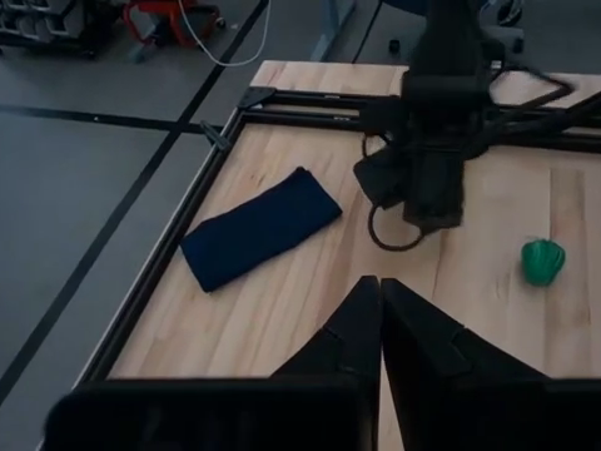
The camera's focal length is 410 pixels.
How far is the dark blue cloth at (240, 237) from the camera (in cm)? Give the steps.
Actual span ~ 22.4 cm
Endpoints: (191, 266), (325, 190)
Span in the image = sqrt((325 - 191)**2 + (266 - 190)**2) = 154 px
Depth = focal length * actual span / span in the image = 410 * 22.4 / 154 = 59.6 cm
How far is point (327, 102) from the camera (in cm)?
74.6
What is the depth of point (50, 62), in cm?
275.7
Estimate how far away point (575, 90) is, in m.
0.69
